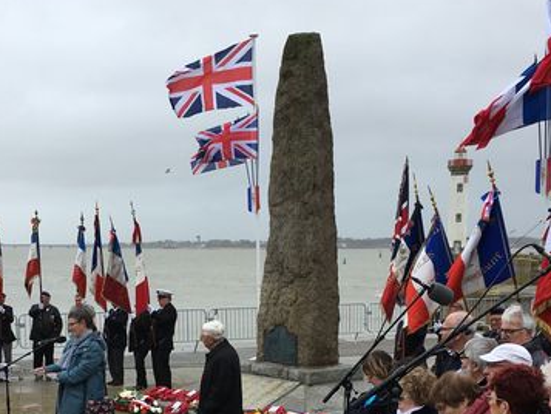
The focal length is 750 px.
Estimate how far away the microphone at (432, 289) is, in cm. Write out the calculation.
Edges: (412, 276), (453, 302)
Actual size across the line of sight ≈ 30.6 cm
Size in pixels = √((453 − 412)² + (302 − 276)²) = 49 px
Depth = focal length × actual size ÷ size in pixels = 750 × 30.6 ÷ 49 = 468.4 cm
